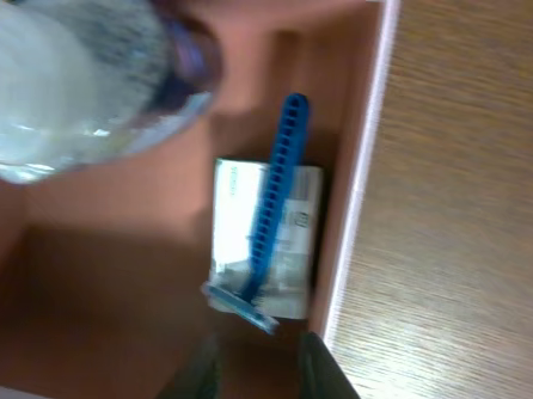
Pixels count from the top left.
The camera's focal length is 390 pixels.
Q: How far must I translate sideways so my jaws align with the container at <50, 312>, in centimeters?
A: Left by 13 cm.
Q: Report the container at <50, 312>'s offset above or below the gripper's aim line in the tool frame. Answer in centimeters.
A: Down by 10 cm.
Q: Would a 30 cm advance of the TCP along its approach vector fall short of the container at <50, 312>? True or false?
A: False.
